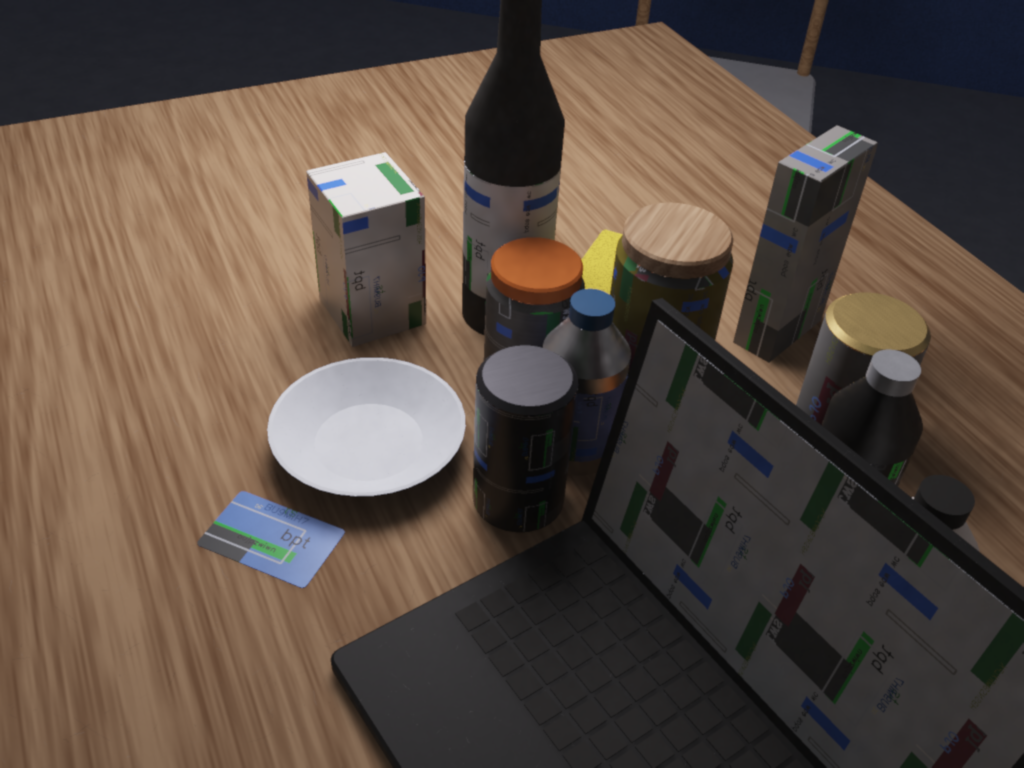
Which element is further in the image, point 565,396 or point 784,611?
point 565,396

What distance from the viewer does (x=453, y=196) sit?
3.371 ft

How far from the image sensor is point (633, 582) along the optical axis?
669 mm

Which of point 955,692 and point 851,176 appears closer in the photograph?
point 955,692

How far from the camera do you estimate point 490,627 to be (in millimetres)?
637

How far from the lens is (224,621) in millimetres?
646

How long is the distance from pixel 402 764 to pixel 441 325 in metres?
0.404

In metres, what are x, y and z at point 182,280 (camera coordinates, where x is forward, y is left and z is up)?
(0.905, 0.294, 0.092)

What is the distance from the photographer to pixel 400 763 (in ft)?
1.867

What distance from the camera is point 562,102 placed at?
1.188m

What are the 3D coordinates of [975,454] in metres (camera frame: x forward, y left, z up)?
(0.789, -0.360, -0.055)

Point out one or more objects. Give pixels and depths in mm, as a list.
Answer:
- card (271,539): 695 mm
- bottle (594,372): 687 mm

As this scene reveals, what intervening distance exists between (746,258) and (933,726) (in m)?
0.549

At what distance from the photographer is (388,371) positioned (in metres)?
0.800

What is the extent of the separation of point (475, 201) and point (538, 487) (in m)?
0.242

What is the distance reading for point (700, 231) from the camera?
732mm

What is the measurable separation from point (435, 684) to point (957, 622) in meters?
0.294

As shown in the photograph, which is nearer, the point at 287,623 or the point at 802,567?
the point at 802,567
